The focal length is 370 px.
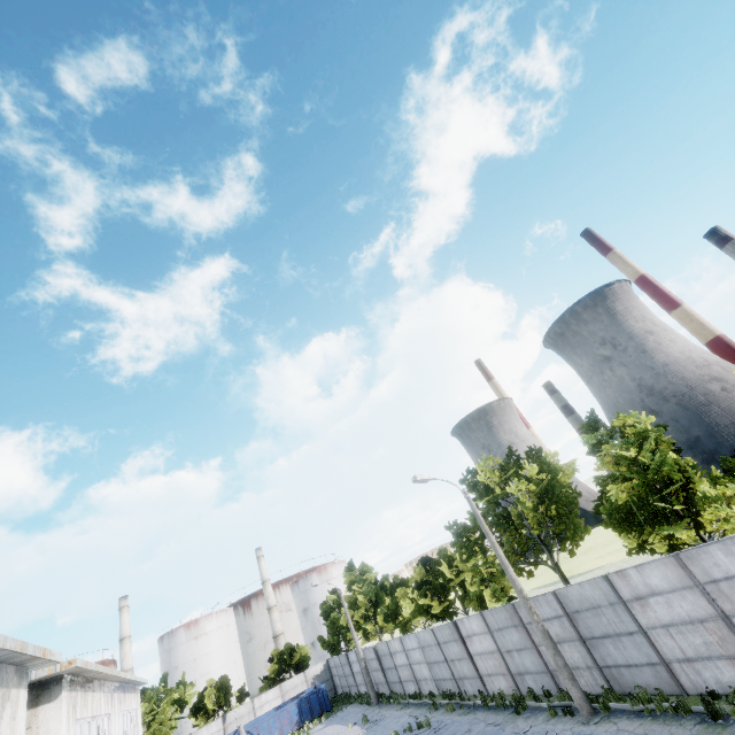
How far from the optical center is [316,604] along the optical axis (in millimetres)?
74125

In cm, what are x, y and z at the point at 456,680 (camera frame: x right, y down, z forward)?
(546, 1920, 2255)

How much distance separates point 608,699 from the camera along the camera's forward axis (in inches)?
544

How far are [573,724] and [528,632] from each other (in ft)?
12.2

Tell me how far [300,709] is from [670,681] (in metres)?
36.3

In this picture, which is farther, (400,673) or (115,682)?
(400,673)

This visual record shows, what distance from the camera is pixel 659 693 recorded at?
1240 centimetres

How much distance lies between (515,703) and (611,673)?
5.44m

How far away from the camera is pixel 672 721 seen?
11.1m

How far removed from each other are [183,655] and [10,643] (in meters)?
76.5

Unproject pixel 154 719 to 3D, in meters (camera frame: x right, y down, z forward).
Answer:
(-22.01, 36.37, 37.97)

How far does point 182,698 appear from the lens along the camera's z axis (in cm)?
4053

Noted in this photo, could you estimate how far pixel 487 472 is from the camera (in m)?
21.5

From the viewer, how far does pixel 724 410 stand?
67.2 meters

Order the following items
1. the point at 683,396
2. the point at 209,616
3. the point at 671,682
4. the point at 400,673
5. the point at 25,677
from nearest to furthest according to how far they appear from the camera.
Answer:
the point at 25,677, the point at 671,682, the point at 400,673, the point at 209,616, the point at 683,396

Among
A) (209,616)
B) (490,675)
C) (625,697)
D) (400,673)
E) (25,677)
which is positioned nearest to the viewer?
(25,677)

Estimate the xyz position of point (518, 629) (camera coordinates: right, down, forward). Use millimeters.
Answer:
(7326, 12730, 17828)

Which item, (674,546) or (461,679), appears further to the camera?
(461,679)

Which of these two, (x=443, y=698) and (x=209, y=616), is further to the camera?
(x=209, y=616)

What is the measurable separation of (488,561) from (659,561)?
9.34 m

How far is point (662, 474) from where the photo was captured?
13.3 metres

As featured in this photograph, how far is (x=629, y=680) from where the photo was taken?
13492 millimetres

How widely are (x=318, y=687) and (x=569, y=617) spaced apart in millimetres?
33497
